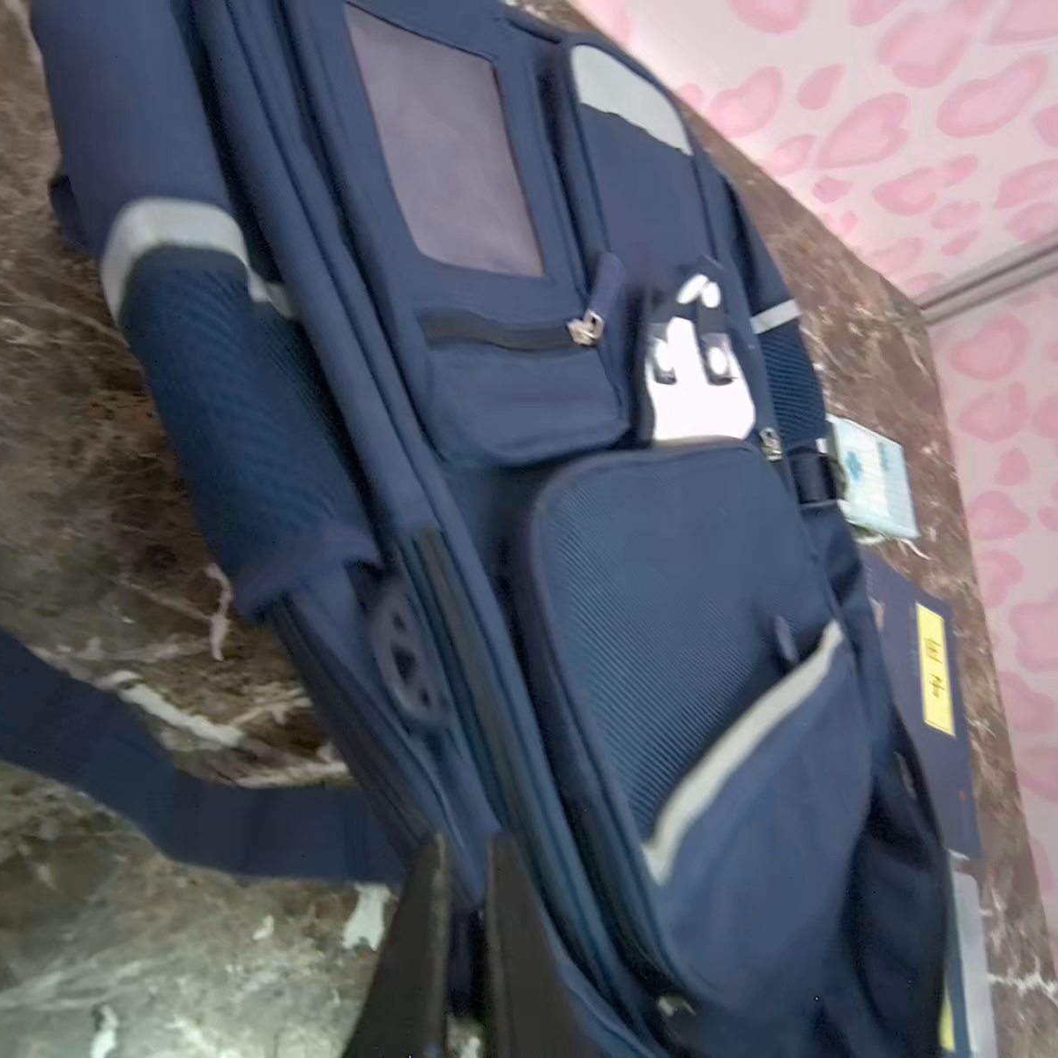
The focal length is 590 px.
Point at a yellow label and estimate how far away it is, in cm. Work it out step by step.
Pixel: (934, 648)
Endpoints: (928, 608), (940, 730)
Apparent size = √((940 − 928)² + (730 − 608)²) = 123 px
Physical size ≈ 9.3 cm
Depth = focal length × physical size ÷ apparent size = 590 × 9.3 ÷ 123 = 44.6 cm
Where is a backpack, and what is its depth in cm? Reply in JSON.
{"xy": [451, 306], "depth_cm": 18.4}
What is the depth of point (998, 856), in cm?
51.6
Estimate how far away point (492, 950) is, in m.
0.07
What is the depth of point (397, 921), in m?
0.07
